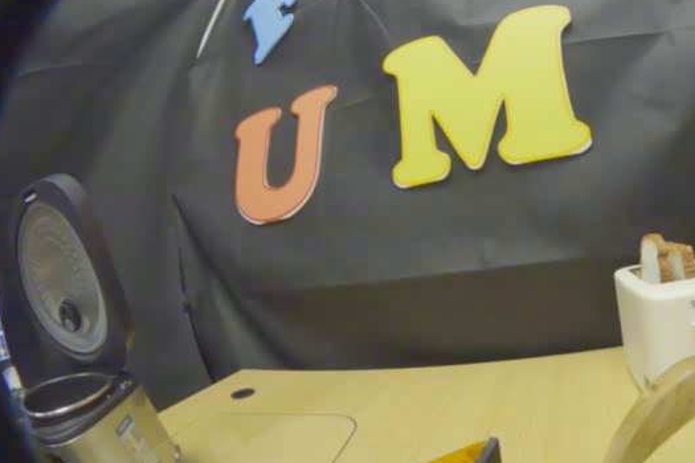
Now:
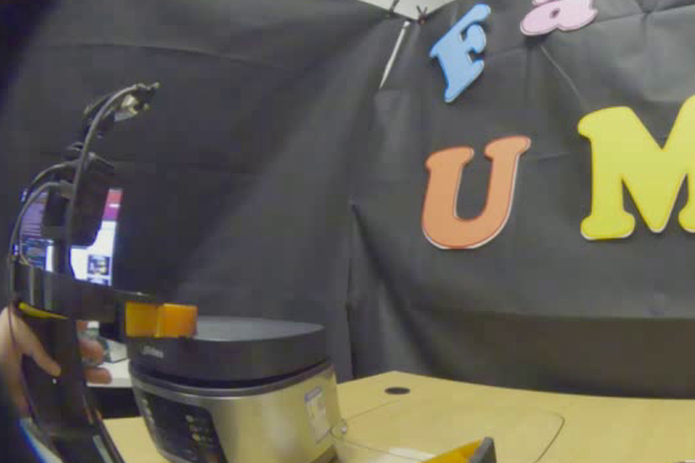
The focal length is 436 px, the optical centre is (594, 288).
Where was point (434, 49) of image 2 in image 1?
[248, 11]
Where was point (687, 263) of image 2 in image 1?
[514, 201]
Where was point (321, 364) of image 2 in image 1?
[121, 388]
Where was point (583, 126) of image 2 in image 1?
[388, 63]
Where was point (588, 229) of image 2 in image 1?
[400, 176]
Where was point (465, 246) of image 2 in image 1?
[279, 217]
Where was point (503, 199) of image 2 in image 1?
[311, 157]
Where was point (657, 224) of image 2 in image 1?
[475, 159]
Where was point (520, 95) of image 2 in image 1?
[328, 43]
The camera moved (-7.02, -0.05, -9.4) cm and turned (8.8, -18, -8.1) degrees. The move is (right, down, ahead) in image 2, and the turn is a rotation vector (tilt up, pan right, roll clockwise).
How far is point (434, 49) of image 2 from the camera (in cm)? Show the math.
Same point in image 1: (248, 11)
Lens distortion: too large to triangulate
Depth by eye ≈ 118.4 cm
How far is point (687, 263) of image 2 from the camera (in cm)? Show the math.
Same point in image 1: (514, 201)
Lens distortion: too large to triangulate
Depth by eye ≈ 78.7 cm
